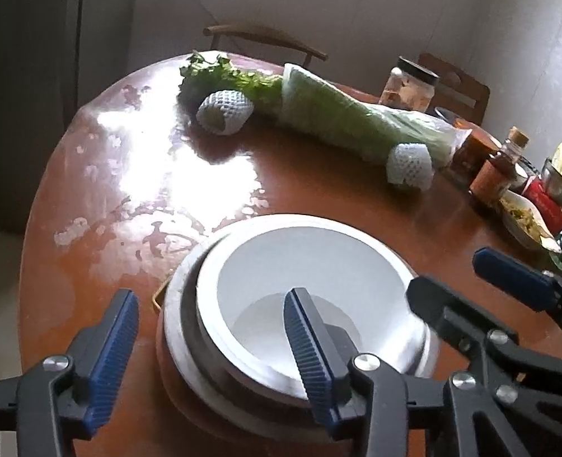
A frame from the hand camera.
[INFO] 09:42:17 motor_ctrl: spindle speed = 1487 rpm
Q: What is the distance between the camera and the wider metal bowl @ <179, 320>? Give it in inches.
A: 5.7 inches
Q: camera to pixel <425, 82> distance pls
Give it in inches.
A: 22.9 inches
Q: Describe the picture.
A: Black gripper fingers reach over nested bowls on a shiny brown table, with leafy greens, a jar, a bottle and other dishes farther back.
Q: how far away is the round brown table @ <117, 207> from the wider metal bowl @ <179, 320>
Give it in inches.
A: 6.2 inches
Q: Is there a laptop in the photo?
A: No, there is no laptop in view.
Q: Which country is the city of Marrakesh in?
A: Morocco
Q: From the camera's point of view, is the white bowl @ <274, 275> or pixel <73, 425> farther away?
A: the white bowl @ <274, 275>
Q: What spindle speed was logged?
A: 1487 rpm
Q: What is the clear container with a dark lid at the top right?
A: A jar
